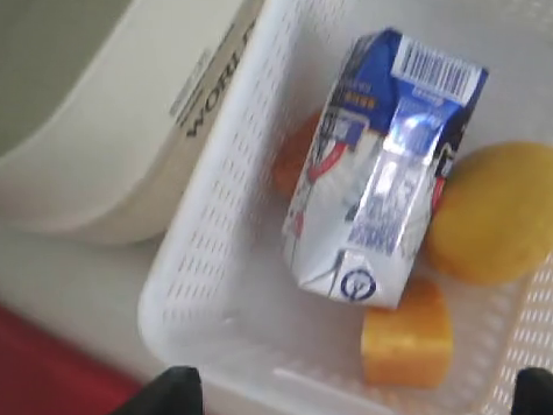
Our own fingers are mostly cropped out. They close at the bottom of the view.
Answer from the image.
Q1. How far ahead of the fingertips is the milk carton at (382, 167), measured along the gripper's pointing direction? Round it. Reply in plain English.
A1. Projected onto the approach axis, the distance from the fingertips to the milk carton comes to 0.10 meters.

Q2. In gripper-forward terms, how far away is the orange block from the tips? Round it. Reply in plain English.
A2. The orange block lies ahead of the gripper tips, along the gripper axis, by 0.09 meters.

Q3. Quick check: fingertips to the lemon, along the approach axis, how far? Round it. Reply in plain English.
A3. The gripper's remaining advance to be level with the lemon is 0.11 meters.

